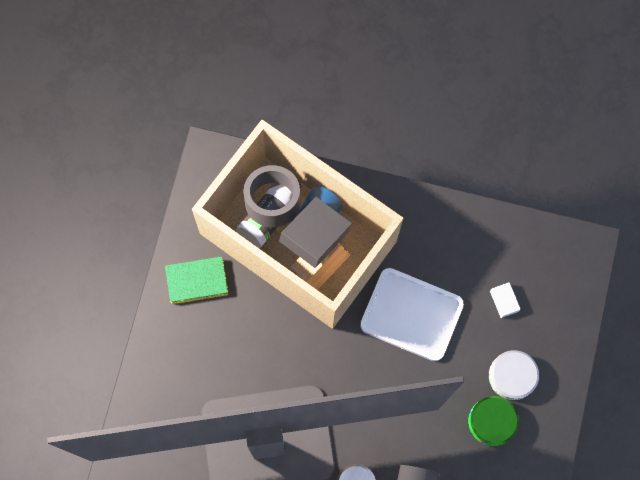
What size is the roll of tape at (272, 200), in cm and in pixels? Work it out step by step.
Real size ~ 10.7 cm
Opposite edges: (272, 165), (272, 226)
Apparent size = 226 - 165 = 61 px
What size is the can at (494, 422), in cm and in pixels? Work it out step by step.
Real size ~ 8.5 cm
Opposite edges: (494, 396), (494, 445)
Apparent size = 445 - 396 = 49 px
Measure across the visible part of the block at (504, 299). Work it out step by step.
Real size ~ 5.4 cm
Opposite edges: (499, 286), (510, 314)
Apparent size = sqrt((510 - 499)**2 + (314 - 286)**2) = 30 px
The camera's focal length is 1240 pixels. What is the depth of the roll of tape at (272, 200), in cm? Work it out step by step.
Distance from the camera = focal length * real size / apparent size = 1240 * 10.7 / 61 = 217.5 cm
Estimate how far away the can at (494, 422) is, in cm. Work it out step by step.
Distance from the camera = focal length * real size / apparent size = 1240 * 8.5 / 49 = 215.1 cm
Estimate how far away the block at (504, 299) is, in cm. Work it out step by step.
Distance from the camera = focal length * real size / apparent size = 1240 * 5.4 / 30 = 223.2 cm
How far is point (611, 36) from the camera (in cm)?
331.0
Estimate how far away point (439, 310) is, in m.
2.250
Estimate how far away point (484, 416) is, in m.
2.173
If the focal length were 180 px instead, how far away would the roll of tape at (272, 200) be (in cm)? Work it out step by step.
Distance from the camera = focal length * real size / apparent size = 180 * 10.7 / 61 = 31.6 cm
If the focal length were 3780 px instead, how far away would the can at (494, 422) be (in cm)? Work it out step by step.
Distance from the camera = focal length * real size / apparent size = 3780 * 8.5 / 49 = 655.7 cm
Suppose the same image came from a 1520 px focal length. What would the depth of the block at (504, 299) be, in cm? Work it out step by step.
Distance from the camera = focal length * real size / apparent size = 1520 * 5.4 / 30 = 273.6 cm
